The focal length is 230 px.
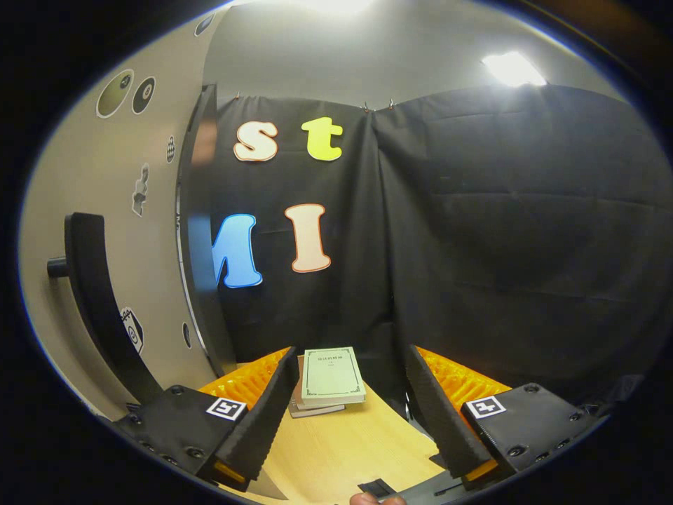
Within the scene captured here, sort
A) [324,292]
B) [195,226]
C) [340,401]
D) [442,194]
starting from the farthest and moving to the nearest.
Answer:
[324,292]
[442,194]
[340,401]
[195,226]

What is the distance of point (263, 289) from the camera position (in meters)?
0.859

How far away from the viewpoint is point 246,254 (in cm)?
81.2

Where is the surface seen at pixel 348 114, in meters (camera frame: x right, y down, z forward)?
(0.048, -0.865, 1.012)

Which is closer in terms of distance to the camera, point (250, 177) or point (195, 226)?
point (195, 226)

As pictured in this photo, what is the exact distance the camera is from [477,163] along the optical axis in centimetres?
67.2

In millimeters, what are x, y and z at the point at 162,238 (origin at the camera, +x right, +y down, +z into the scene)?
(-247, -25, 244)

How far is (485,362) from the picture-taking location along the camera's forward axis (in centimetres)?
64.4

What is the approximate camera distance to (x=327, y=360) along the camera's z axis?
0.624 metres

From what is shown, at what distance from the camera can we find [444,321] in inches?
31.34

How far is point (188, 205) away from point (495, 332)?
101.1 centimetres

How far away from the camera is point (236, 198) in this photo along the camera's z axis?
795 millimetres

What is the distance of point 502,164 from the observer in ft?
1.952

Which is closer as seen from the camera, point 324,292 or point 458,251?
point 458,251

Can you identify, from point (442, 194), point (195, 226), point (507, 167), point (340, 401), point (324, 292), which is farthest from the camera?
point (324, 292)

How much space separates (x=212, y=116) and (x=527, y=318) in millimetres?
1189

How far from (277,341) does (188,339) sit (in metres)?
0.659

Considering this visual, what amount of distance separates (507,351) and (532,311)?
0.204 meters

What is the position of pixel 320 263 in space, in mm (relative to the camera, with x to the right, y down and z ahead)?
(-71, 53, 950)

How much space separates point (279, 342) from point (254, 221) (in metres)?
0.588

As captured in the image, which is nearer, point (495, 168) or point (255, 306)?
point (495, 168)

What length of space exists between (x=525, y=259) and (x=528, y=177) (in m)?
0.334

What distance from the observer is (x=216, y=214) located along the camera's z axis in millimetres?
759
